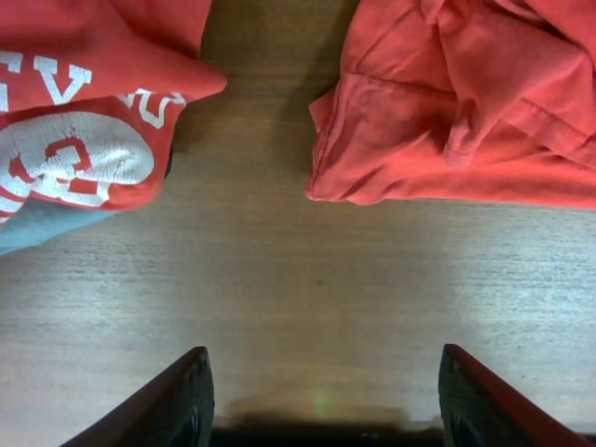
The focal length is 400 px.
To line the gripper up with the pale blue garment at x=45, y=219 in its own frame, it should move 160 millimeters to the left and 25 millimeters down.
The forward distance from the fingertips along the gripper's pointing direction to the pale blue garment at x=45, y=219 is 133 millimeters.
